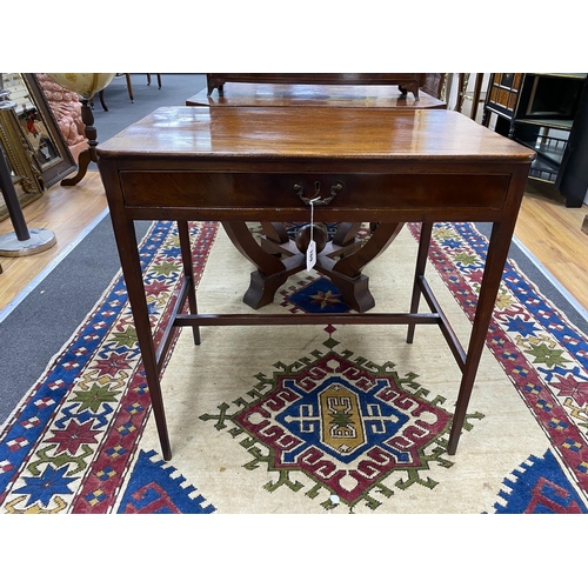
farther from viewpoint the table drawer at (311, 188) vs the lyre-shaped table base at (328, 260) ... The lyre-shaped table base
max-extent winner the table drawer at (311, 188) vs the polished table top at (313, 138) ... The polished table top
